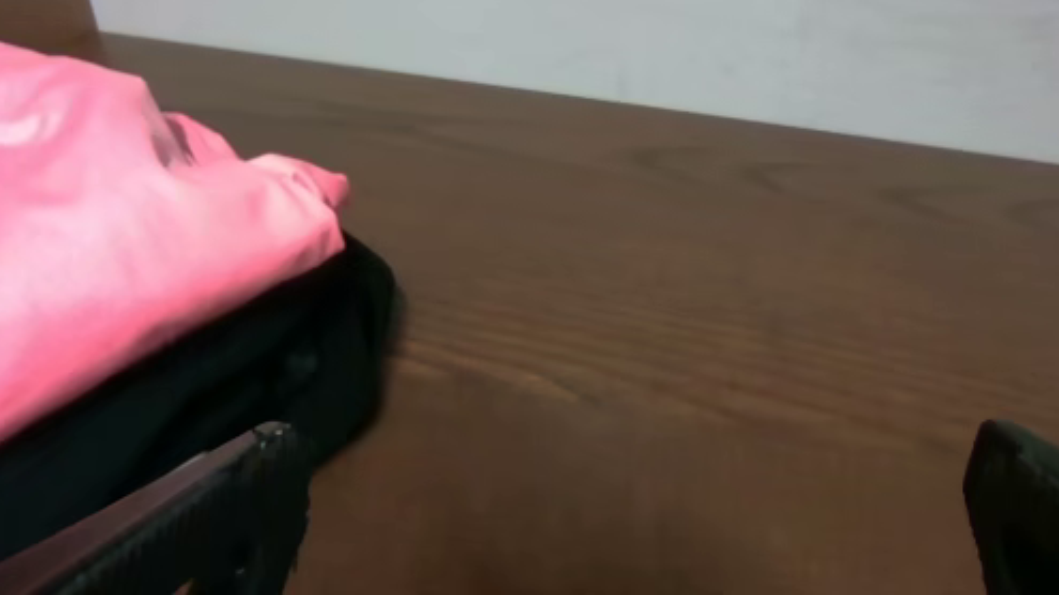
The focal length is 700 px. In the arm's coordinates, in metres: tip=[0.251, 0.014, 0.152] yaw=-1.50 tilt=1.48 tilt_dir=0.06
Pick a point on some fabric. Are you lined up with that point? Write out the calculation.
Fabric: pixel (118, 232)
Going straight down, the gripper lands: below the image
Offset right in the image ≈ -0.147 m
Offset up in the image ≈ 0.109 m
Image right, in the arm's axes = (cos(yaw), sin(yaw)) = (cos(-1.50), sin(-1.50)) = (0.071, -0.997)
Image up, in the arm's axes = (-sin(yaw), cos(yaw)) = (0.997, 0.071)
Move = offset right × image right + offset up × image up = -0.147 × (0.071, -0.997) + 0.109 × (0.997, 0.071) = (0.098, 0.154) m
Target = tip + move = (0.251, 0.014) + (0.098, 0.154) = (0.349, 0.168) m
Distance to move = √(0.098² + 0.154²) = 0.183 m
Lined up (within 0.02 m)? 0.183 ≥ 0.02, so no
